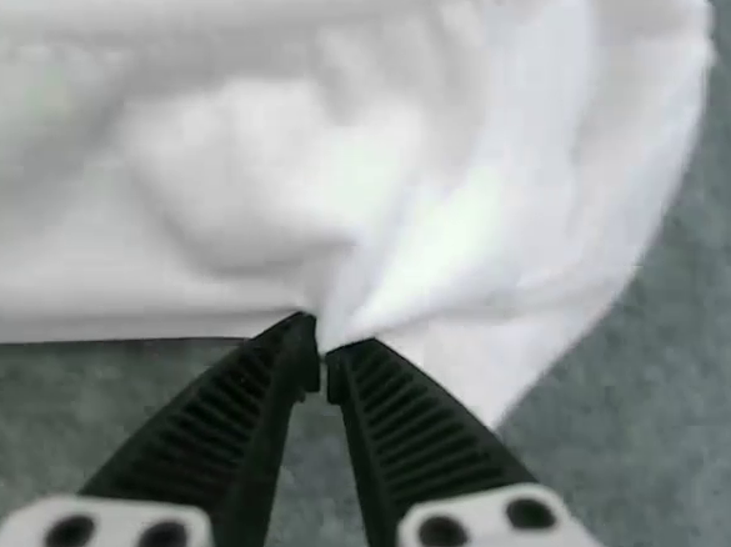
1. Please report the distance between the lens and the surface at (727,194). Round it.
Approx. 0.15 meters
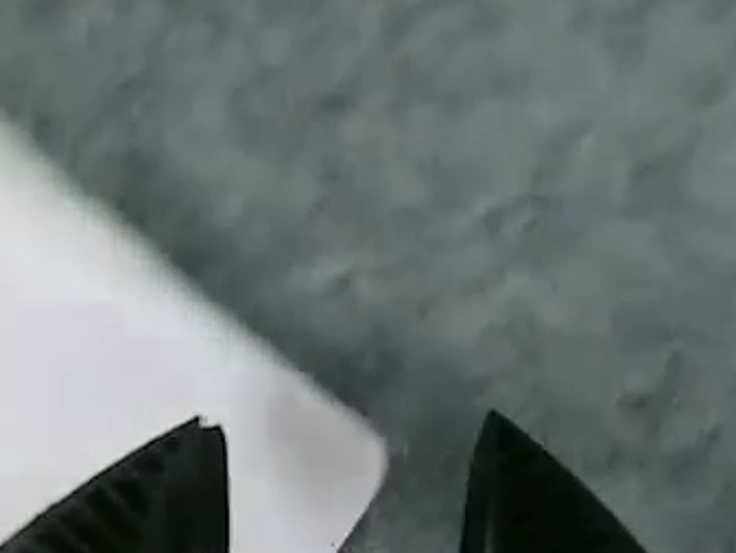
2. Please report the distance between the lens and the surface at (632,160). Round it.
Approx. 0.14 meters
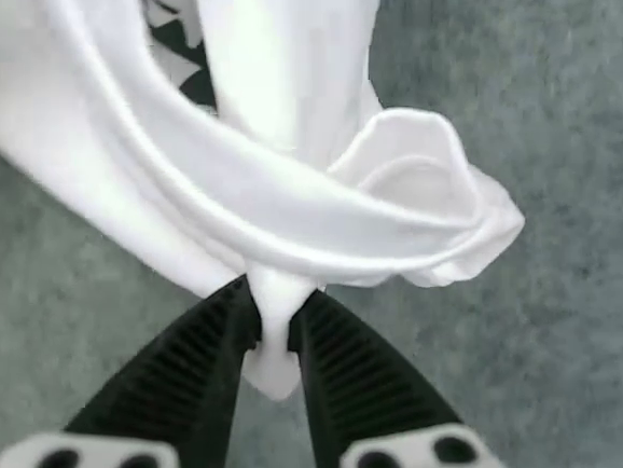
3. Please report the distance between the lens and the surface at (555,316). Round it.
Approx. 0.22 meters
